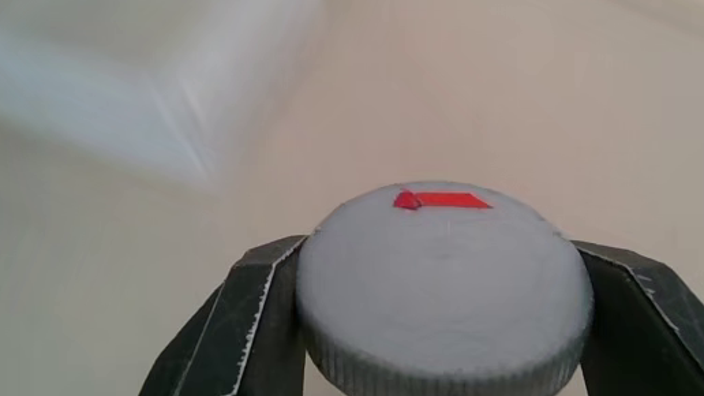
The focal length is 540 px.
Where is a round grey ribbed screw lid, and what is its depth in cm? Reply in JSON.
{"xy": [446, 301], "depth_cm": 7.8}
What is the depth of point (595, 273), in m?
0.085
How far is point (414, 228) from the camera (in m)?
0.090
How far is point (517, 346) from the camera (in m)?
0.072
